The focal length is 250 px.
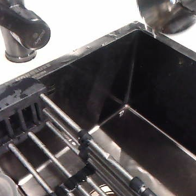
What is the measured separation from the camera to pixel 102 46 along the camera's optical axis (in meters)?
0.442

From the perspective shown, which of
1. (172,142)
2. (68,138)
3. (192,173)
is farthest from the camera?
(172,142)

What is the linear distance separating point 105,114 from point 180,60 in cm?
21.2

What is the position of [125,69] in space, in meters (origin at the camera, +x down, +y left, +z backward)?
(-0.061, -0.057, -0.528)

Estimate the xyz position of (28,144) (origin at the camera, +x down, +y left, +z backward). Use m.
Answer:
(0.074, 0.109, -0.402)

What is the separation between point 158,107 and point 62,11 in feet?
0.928

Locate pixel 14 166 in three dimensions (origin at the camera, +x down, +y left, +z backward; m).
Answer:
(0.114, 0.136, -0.422)

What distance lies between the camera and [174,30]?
12.24 inches

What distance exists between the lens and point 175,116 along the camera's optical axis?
20.22 inches

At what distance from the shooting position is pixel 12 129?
14.64 inches

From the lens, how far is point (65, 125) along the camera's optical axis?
370 mm

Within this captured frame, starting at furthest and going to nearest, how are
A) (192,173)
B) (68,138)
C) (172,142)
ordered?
(172,142)
(192,173)
(68,138)

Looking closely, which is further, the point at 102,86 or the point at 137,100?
the point at 137,100

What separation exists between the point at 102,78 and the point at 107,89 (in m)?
0.039

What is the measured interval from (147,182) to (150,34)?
291 millimetres

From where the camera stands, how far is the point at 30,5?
0.467 meters

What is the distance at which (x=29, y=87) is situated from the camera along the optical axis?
363 millimetres

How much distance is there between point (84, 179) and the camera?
1.118 feet

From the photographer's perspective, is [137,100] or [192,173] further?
[137,100]

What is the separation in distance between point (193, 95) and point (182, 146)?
0.139 metres

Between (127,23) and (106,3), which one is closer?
(127,23)

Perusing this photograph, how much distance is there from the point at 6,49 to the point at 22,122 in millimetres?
121

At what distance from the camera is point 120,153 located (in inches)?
20.89
